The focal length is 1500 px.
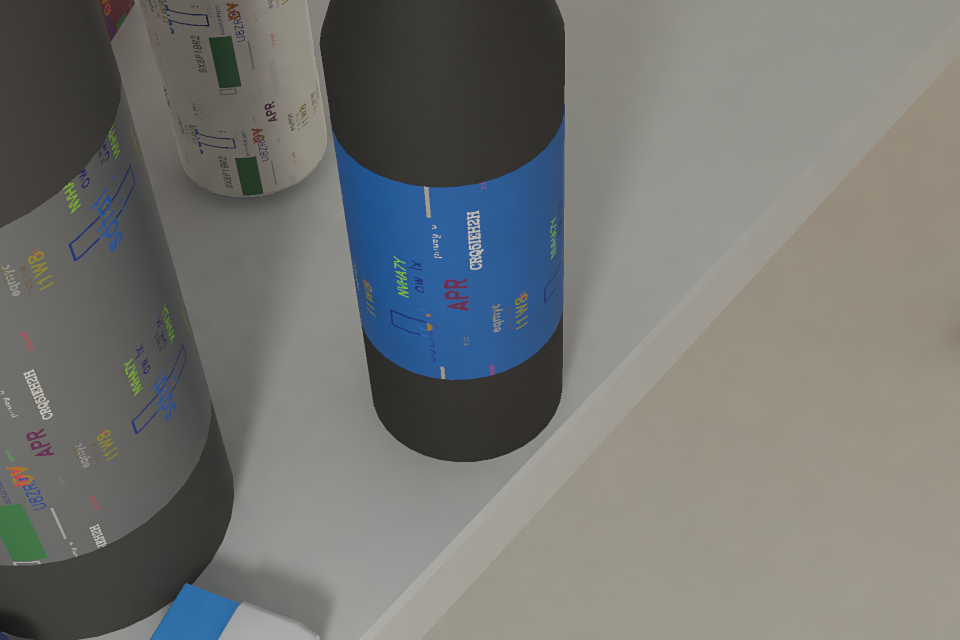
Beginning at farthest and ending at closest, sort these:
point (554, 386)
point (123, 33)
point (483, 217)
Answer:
point (123, 33), point (554, 386), point (483, 217)

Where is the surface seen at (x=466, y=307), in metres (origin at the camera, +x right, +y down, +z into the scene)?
(-0.004, -0.003, 0.398)

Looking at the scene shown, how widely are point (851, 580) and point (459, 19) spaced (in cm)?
105.5

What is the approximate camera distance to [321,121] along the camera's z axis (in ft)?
1.730

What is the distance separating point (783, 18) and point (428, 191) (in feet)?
0.878

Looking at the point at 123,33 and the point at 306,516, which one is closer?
the point at 306,516

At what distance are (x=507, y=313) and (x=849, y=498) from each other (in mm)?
1013

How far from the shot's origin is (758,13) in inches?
23.06

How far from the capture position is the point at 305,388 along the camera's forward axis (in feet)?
1.549

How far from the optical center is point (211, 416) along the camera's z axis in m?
0.417

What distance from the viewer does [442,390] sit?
1.396 feet

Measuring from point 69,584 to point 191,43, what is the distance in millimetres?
176

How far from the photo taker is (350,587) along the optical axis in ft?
1.393

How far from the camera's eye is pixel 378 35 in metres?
0.341

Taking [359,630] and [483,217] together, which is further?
[359,630]

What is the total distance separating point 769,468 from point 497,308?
1.017 metres

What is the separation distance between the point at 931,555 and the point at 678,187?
885mm

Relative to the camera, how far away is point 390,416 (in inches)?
17.75

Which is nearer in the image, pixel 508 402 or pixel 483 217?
pixel 483 217

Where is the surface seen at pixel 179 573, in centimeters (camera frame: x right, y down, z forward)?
(-8.4, 7.1, 41.9)

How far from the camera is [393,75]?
34.4 centimetres

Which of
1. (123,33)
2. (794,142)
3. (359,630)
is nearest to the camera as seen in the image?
(359,630)

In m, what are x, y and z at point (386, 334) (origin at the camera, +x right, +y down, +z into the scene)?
(-0.026, 0.004, 0.418)
